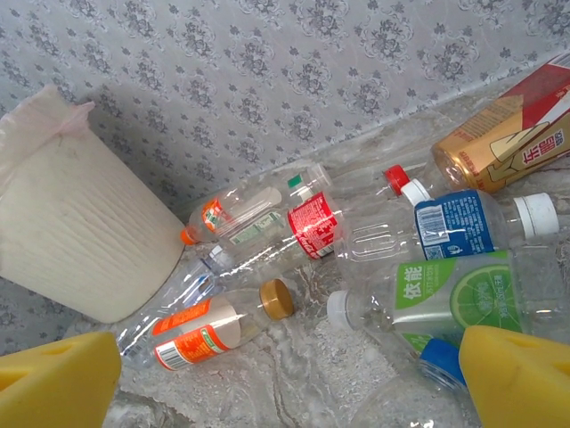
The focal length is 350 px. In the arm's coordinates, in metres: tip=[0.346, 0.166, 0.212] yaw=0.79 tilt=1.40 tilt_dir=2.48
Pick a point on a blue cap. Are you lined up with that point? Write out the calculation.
Blue cap: pixel (441, 357)
Where the gripper would land if lowered vertically: below the image
Gap right in the image ≈ 0.013 m
Gap up in the image ≈ 0.062 m
Image right, in the arm's axes = (cos(yaw), sin(yaw)) = (cos(0.79), sin(0.79)) = (0.704, 0.710)
Image up, in the arm's axes = (-sin(yaw), cos(yaw)) = (-0.710, 0.704)
Move = gap right × image right + gap up × image up = 0.013 × (0.704, 0.710) + 0.062 × (-0.710, 0.704) = (-0.035, 0.053) m
Goal = tip + move = (0.346, 0.166) + (-0.035, 0.053) = (0.311, 0.219) m
Length of the move = √((-0.035)² + 0.053²) = 0.064 m
Lined up (within 0.02 m)? 0.064 ≥ 0.02, so no
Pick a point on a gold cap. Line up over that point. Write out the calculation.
Gold cap: pixel (277, 300)
Where the gripper would land if lowered vertically: below the image
Gap right in the image ≈ -0.113 m
Gap up in the image ≈ 0.165 m
Image right, in the arm's axes = (cos(yaw), sin(yaw)) = (cos(0.79), sin(0.79)) = (0.704, 0.710)
Image up, in the arm's axes = (-sin(yaw), cos(yaw)) = (-0.710, 0.704)
Move = gap right × image right + gap up × image up = -0.113 × (0.704, 0.710) + 0.165 × (-0.710, 0.704) = (-0.197, 0.036) m
Goal = tip + move = (0.346, 0.166) + (-0.197, 0.036) = (0.149, 0.202) m
Length of the move = √((-0.197)² + 0.036²) = 0.200 m
Lined up to begin with (within 0.02 m)? 0.200 ≥ 0.02, so no
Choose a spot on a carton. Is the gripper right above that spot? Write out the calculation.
Carton: pixel (512, 125)
Where the gripper would land if lowered vertically: below the image
Gap right in the image ≈ 0.135 m
Gap up in the image ≈ 0.213 m
Image right, in the arm's axes = (cos(yaw), sin(yaw)) = (cos(0.79), sin(0.79)) = (0.704, 0.710)
Image up, in the arm's axes = (-sin(yaw), cos(yaw)) = (-0.710, 0.704)
Move = gap right × image right + gap up × image up = 0.135 × (0.704, 0.710) + 0.213 × (-0.710, 0.704) = (-0.056, 0.246) m
Goal = tip + move = (0.346, 0.166) + (-0.056, 0.246) = (0.290, 0.412) m
Length of the move = √((-0.056)² + 0.246²) = 0.252 m
Lined up (within 0.02 m)? 0.252 ≥ 0.02, so no
